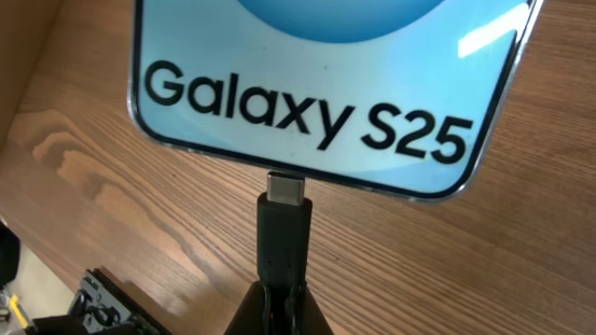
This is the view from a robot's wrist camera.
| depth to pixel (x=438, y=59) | 2.6 inches |
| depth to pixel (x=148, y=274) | 18.7 inches |
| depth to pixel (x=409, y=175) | 2.8 inches |
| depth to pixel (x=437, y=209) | 13.8 inches |
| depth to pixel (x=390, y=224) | 14.3 inches |
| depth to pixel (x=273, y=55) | 2.6 inches |
